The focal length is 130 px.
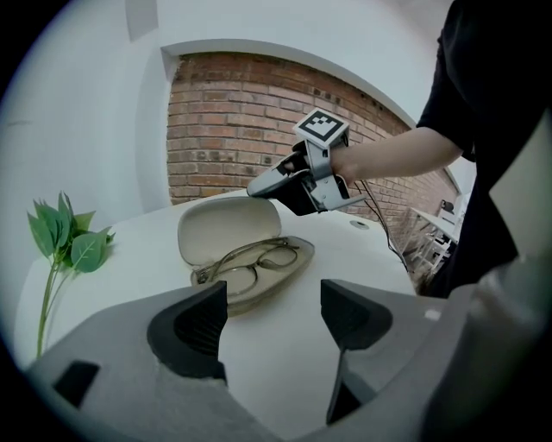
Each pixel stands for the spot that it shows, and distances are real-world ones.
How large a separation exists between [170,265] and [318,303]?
0.666ft

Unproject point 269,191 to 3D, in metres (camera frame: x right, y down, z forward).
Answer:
(-0.009, -0.045, 0.211)

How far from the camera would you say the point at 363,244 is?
0.878 feet

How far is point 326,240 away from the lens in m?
0.270

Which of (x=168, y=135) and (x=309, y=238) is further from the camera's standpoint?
(x=168, y=135)

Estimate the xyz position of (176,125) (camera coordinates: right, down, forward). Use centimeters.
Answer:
(-47.1, -44.5, 45.2)

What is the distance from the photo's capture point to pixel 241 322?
0.105 m

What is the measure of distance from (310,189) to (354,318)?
0.191 m

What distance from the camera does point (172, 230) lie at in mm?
230

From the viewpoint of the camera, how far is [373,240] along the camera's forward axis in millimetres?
293

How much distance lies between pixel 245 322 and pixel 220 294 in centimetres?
6.2

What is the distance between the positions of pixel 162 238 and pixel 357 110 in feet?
3.504

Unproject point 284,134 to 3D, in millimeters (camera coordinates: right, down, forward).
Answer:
(44, -420, 581)

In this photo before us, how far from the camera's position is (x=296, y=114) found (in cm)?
54.9

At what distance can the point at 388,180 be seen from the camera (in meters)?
0.834

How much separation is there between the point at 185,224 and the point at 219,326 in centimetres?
13.6

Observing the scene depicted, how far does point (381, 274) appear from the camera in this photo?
0.180 m

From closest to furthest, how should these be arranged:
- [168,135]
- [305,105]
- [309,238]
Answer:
1. [309,238]
2. [168,135]
3. [305,105]

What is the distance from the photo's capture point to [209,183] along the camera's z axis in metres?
0.602

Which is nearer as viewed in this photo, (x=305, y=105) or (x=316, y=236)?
(x=316, y=236)

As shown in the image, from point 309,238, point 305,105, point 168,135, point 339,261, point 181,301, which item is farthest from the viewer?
point 305,105

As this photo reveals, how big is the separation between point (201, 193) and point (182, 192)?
0.346ft

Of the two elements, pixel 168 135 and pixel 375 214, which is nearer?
pixel 168 135
